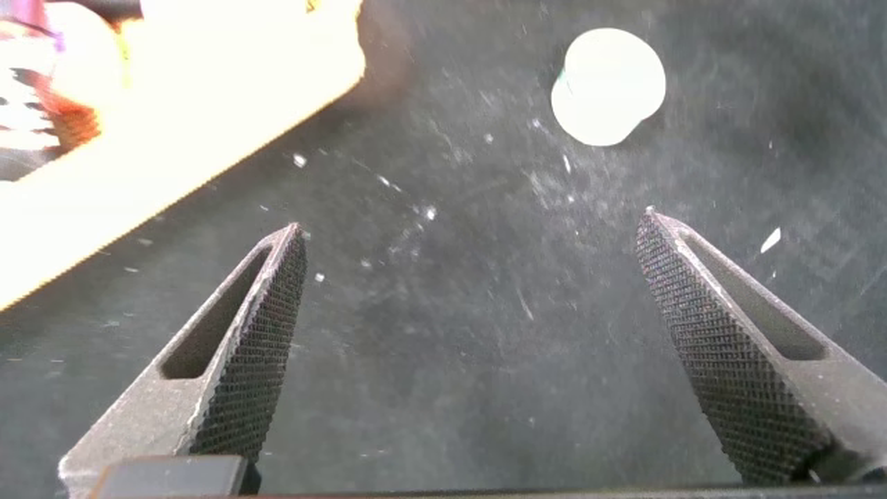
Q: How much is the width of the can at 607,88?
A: About 6.4 centimeters
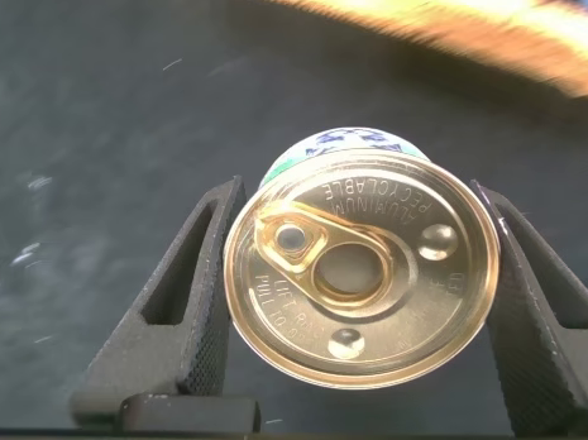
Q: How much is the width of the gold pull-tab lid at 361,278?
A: About 6.4 centimeters
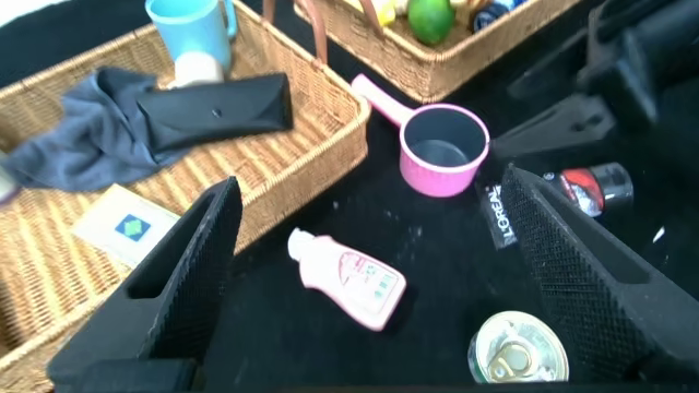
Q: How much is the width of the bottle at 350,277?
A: About 4.6 centimeters
